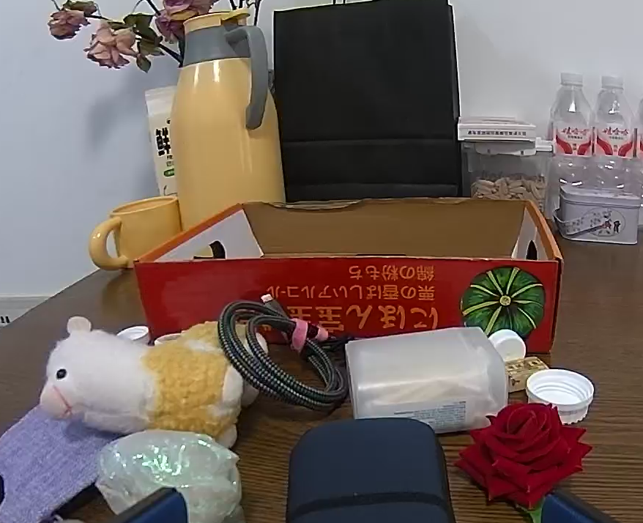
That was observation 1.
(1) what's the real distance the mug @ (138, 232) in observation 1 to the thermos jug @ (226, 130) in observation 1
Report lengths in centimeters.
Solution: 17.2
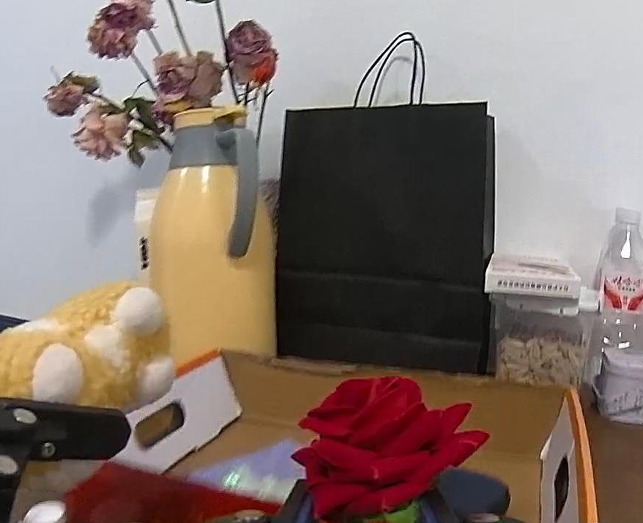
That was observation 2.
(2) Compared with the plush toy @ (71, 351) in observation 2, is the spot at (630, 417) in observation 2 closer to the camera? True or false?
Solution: False
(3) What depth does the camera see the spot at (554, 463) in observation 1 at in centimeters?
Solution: 21.6
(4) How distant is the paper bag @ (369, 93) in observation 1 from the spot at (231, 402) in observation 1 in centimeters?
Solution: 54.6
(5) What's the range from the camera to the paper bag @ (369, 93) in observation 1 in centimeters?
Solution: 71.4
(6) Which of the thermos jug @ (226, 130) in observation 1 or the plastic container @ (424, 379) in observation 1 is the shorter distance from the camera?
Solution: plastic container
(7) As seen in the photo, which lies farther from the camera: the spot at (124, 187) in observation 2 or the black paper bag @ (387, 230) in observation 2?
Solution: spot at (124, 187) in observation 2
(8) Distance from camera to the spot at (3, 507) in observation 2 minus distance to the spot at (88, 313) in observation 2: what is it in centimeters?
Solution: -8.5
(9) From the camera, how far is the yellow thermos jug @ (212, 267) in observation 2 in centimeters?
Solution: 53.7
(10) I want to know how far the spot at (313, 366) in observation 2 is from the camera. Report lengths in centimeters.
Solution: 48.0
